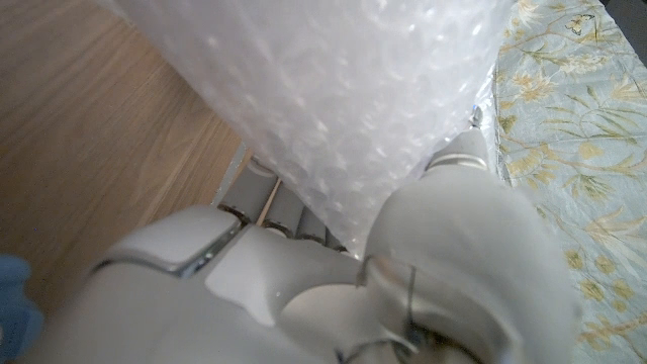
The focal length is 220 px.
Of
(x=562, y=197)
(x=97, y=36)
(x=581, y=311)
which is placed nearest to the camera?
(x=97, y=36)

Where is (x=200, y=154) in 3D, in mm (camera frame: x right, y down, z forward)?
(-178, -47, 315)

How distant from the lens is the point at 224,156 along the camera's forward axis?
35.8cm

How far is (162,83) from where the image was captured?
0.26m

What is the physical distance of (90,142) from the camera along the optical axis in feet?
0.67

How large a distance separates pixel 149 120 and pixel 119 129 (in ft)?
0.10

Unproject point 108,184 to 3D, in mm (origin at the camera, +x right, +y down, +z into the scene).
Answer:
(-211, -5, 216)

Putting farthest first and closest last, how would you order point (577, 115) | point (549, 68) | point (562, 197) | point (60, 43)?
point (549, 68) > point (577, 115) > point (562, 197) > point (60, 43)

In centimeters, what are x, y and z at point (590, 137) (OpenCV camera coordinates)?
(58.7, -10.9, 50.1)

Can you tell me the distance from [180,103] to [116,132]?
0.08 meters

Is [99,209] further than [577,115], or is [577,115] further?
[577,115]

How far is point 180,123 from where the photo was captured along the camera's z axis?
28.5cm

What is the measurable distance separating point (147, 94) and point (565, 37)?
3.258ft

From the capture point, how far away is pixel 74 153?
0.633 ft

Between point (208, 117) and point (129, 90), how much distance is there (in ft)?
0.33

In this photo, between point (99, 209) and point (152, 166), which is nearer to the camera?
point (99, 209)

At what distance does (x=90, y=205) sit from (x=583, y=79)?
0.97 m

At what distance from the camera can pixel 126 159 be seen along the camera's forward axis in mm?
230

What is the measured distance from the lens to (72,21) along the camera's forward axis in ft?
0.62

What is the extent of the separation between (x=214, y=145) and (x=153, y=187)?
10.7cm

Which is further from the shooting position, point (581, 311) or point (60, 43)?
point (581, 311)

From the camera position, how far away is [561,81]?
580 mm

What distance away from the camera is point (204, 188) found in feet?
1.06
